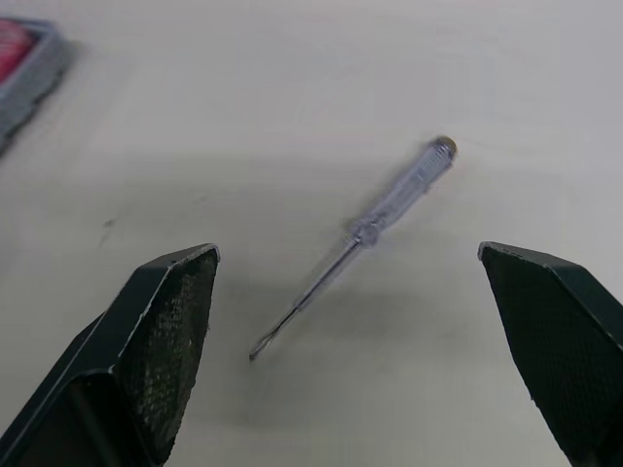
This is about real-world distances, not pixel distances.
[request] How far is pixel (305, 302) away from pixel (544, 364)?
[reply] 95 mm
[request] Who's farther from the camera here, pixel (156, 374) or pixel (273, 338)?
[reply] pixel (273, 338)
[request] closer one? pixel (305, 302) / pixel (544, 364)
[reply] pixel (544, 364)
